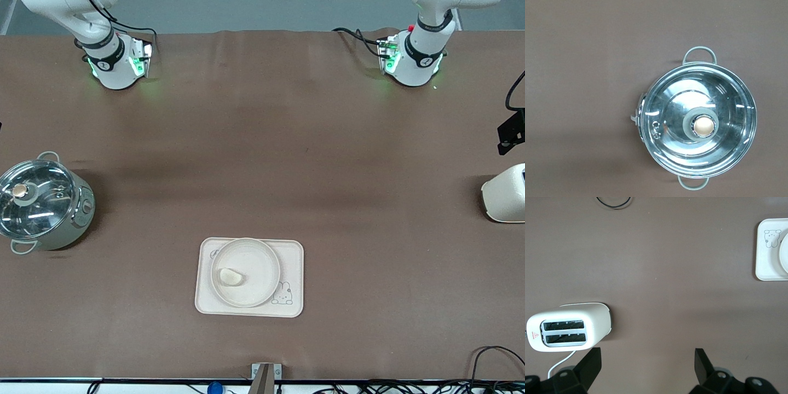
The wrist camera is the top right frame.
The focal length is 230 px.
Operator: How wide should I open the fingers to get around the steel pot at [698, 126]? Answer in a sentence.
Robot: The real width of the steel pot at [698, 126] is roughly 24.2cm.
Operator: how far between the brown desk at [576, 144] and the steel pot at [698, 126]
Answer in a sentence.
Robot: Taking depth into account, the brown desk at [576, 144] and the steel pot at [698, 126] are 35.3cm apart.
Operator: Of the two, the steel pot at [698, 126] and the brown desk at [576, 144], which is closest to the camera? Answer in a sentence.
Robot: In the comparison between the steel pot at [698, 126] and the brown desk at [576, 144], the closer to the camera is the steel pot.
